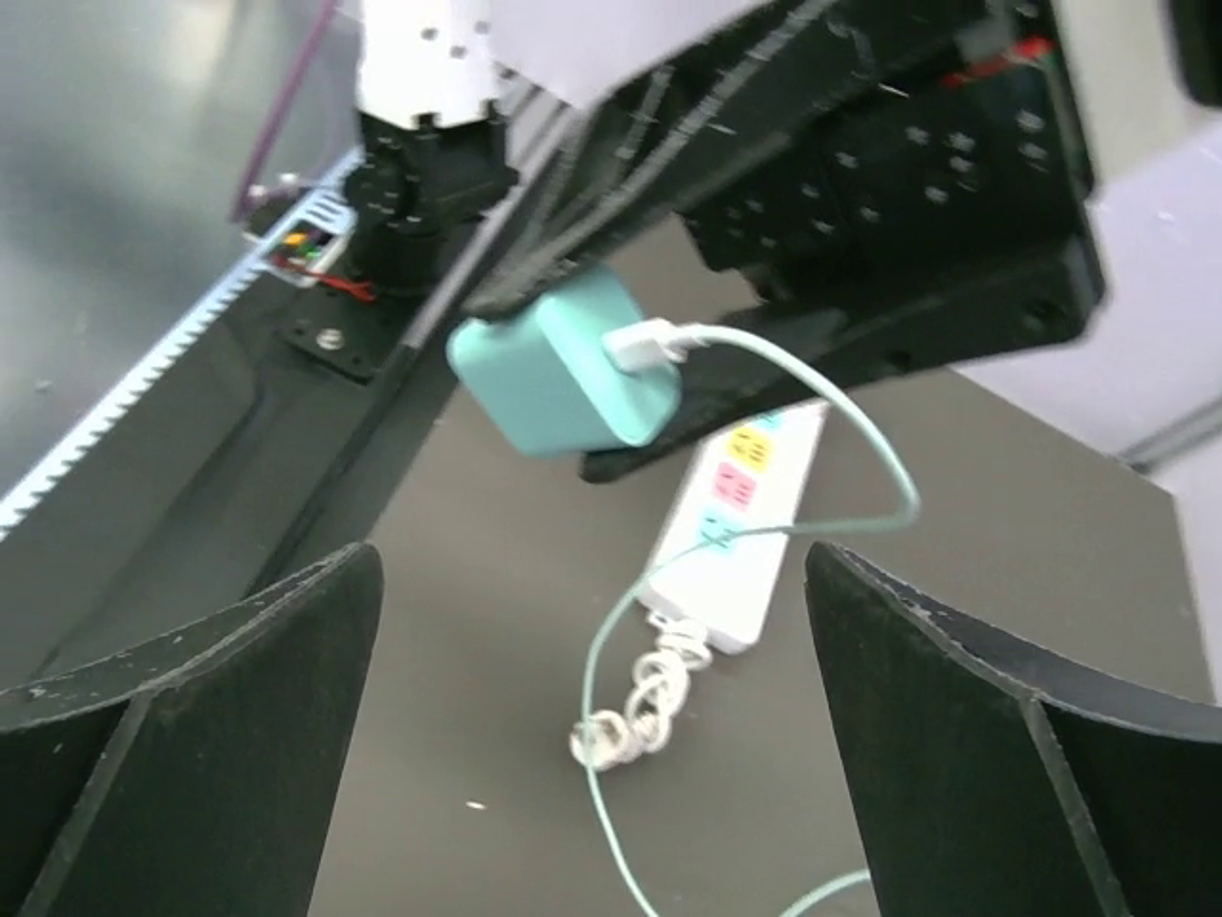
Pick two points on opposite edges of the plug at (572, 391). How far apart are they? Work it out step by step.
Physical size ≈ 3.9 cm
Edges: (536, 302), (597, 450)
Apparent size = sqrt((597 - 536)^2 + (450 - 302)^2) = 160 px
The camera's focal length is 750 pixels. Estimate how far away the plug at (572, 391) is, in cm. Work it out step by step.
Distance from the camera = focal length * physical size / apparent size = 750 * 3.9 / 160 = 18.3 cm
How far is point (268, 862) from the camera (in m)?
0.098
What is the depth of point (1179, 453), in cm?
80.5
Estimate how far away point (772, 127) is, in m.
0.152
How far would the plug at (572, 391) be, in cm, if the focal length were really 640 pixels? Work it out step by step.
Distance from the camera = focal length * physical size / apparent size = 640 * 3.9 / 160 = 15.6 cm
